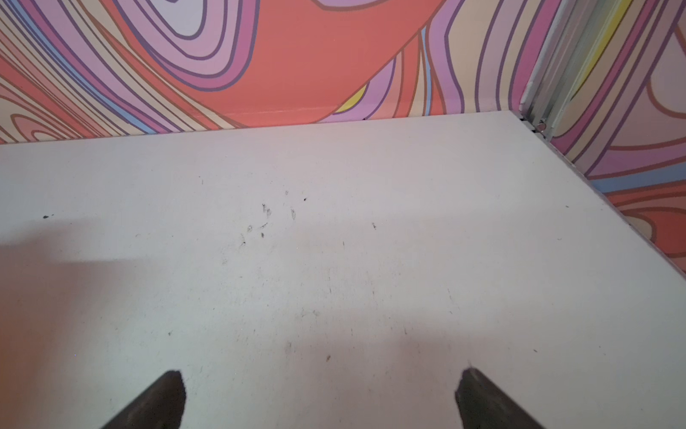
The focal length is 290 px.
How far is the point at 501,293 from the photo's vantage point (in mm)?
205

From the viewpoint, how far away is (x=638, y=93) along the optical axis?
30.6 centimetres

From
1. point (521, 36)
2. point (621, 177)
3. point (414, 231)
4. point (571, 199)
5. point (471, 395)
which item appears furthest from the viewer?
point (521, 36)

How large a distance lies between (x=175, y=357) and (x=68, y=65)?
40.5 cm

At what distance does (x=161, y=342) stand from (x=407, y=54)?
386 millimetres

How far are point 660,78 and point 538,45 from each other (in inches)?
5.12

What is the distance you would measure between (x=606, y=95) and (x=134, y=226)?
0.504m

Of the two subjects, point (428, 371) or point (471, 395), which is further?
point (428, 371)

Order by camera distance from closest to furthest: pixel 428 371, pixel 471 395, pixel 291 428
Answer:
1. pixel 471 395
2. pixel 291 428
3. pixel 428 371

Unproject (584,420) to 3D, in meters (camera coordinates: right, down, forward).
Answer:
(0.123, 0.099, 0.154)

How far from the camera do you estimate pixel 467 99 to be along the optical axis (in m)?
0.414

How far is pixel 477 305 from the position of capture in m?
0.199

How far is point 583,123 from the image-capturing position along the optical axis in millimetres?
366

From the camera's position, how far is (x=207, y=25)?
335 millimetres

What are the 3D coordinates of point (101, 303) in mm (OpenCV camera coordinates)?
(-178, 61, 197)

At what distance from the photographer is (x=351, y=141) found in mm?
344

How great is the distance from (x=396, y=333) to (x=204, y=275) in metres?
0.147

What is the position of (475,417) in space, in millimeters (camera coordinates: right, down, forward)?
(40, 58, 89)

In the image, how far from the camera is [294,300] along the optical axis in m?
0.200

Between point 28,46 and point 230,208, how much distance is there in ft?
1.145

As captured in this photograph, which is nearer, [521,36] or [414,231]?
[414,231]

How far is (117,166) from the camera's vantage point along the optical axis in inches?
12.50

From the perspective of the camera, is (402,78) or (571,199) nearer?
(571,199)
